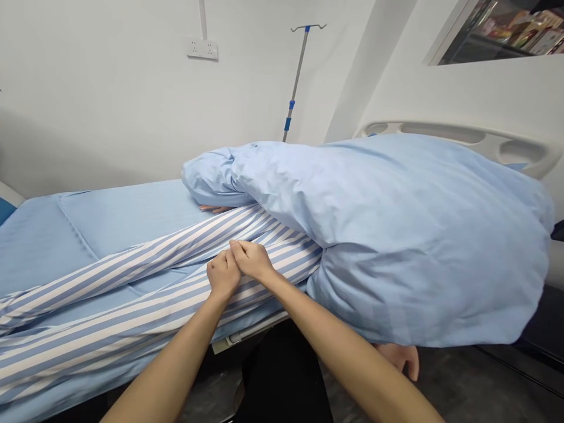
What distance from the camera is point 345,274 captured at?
34.6 centimetres

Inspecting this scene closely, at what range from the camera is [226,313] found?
1.133 feet

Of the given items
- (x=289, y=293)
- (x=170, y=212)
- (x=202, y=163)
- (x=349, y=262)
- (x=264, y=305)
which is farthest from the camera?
(x=170, y=212)

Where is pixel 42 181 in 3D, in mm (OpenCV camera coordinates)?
(-1527, -261, 904)

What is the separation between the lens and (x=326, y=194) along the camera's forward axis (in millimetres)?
359

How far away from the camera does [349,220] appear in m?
0.332

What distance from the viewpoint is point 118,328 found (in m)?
0.263

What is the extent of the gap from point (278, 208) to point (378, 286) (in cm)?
25.0

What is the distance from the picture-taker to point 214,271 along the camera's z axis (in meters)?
0.327

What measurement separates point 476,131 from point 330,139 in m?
0.706

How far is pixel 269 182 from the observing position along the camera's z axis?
0.442 m

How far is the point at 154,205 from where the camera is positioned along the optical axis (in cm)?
70.7

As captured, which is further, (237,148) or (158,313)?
(237,148)

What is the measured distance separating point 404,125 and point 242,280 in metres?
1.452

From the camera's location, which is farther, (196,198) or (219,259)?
(196,198)

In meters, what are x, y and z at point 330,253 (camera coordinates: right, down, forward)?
(0.087, 0.105, 0.369)

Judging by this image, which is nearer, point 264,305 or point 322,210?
point 322,210

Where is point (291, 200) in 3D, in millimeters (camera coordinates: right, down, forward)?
(16, -32, 398)

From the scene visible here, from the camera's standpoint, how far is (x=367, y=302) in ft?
1.085

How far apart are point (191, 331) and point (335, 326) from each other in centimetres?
19.7

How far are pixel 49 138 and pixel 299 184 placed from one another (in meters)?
2.213

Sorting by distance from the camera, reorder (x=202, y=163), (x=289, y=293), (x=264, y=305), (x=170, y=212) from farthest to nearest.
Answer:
(x=170, y=212) > (x=202, y=163) > (x=264, y=305) > (x=289, y=293)

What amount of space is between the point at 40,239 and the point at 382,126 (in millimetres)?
1794
